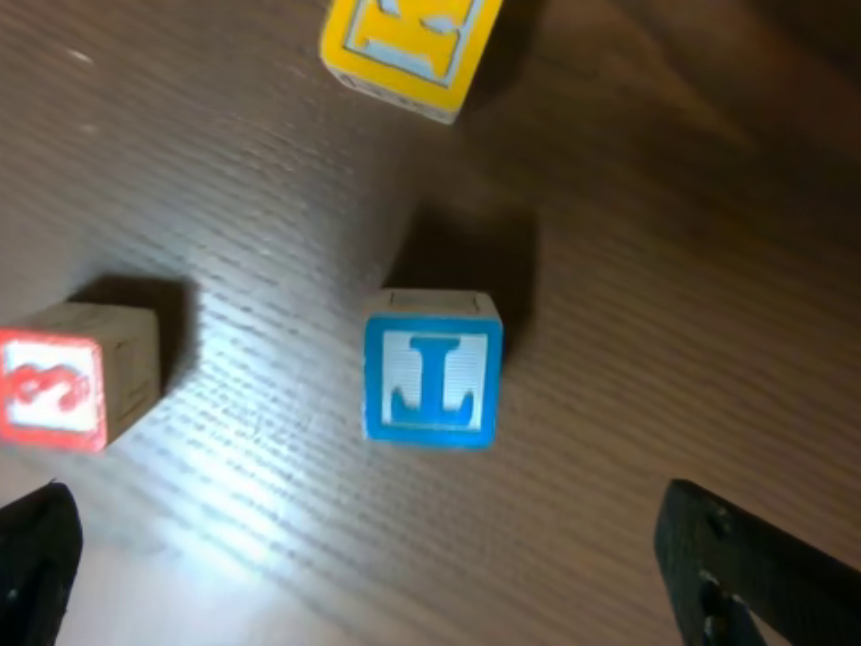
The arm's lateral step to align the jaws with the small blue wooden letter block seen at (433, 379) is 17 millimetres right.
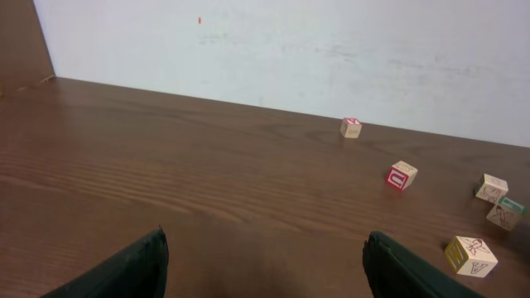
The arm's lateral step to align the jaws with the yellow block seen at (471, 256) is 214 millimetres right.
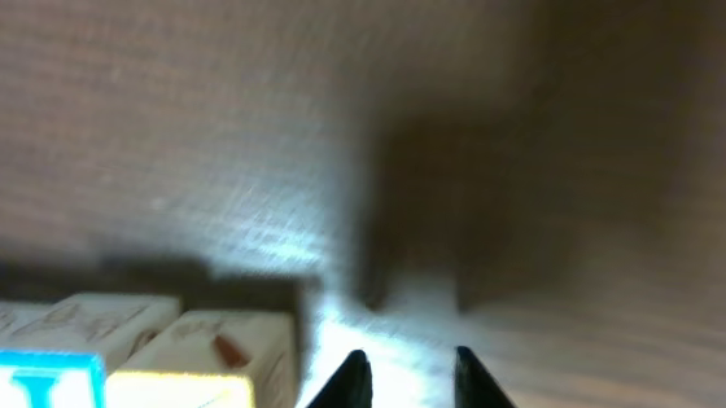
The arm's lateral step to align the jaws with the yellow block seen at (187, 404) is 43 millimetres left.
